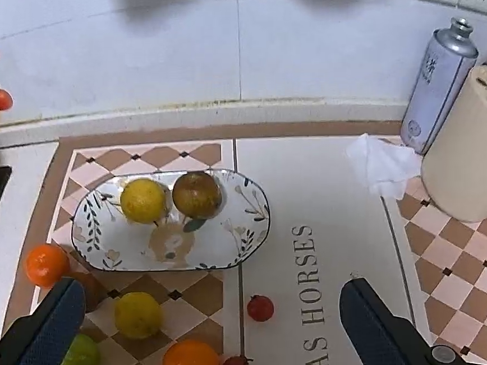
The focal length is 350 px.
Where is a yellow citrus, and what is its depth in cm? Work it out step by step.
Location: (145, 199)
Endpoints: (119, 201), (167, 201)
Size in the image = 167 - 119 = 48 px
Actual size ≈ 6.5 cm
Depth = focal length × actual size / size in the image = 350 × 6.5 / 48 = 47.4 cm
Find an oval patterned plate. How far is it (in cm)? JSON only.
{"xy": [247, 238], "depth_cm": 44.8}
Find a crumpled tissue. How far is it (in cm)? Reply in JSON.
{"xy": [382, 165], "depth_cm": 50.4}
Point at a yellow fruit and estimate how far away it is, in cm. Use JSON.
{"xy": [138, 314], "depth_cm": 35.9}
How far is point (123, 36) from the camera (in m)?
0.464
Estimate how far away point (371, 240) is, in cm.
44.1
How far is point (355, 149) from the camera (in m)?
0.531
